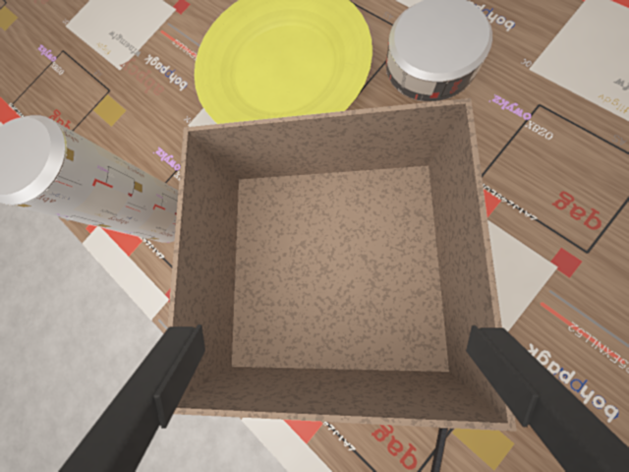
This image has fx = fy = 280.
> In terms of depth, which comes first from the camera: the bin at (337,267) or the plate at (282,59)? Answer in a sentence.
Comparing the bin at (337,267) and the plate at (282,59), the smaller distance from the camera belongs to the bin.
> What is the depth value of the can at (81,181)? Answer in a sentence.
In this image, the depth of the can at (81,181) is roughly 16.2 centimetres.
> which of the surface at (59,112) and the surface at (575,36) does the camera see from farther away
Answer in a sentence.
Ranking the surface at (59,112) and the surface at (575,36) by depth, the farther comes out as the surface at (59,112).
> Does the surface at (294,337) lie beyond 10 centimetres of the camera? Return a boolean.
true
